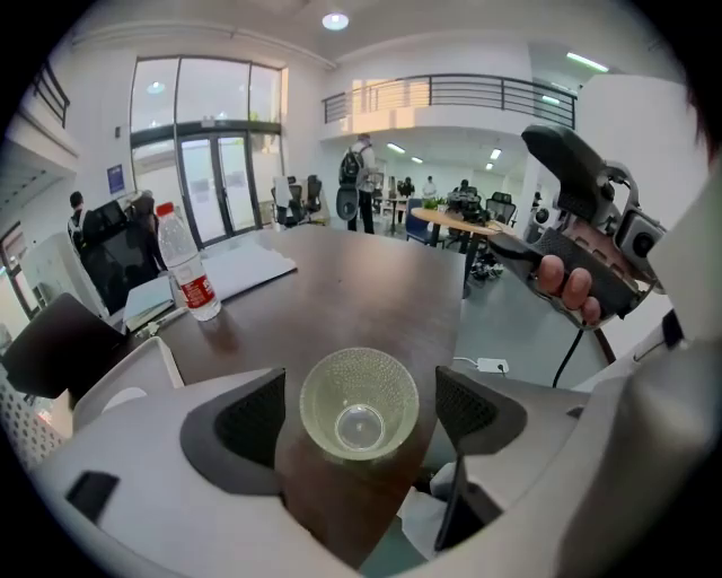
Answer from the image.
### distance from camera to the point at (423,157)? Tell me briefly.
458.8 cm.

### distance from camera to the point at (420,287)? Tell me briefly.
38.1 cm.

### distance from camera to the point at (235,231)? Tell me briefly.
332.6 cm.

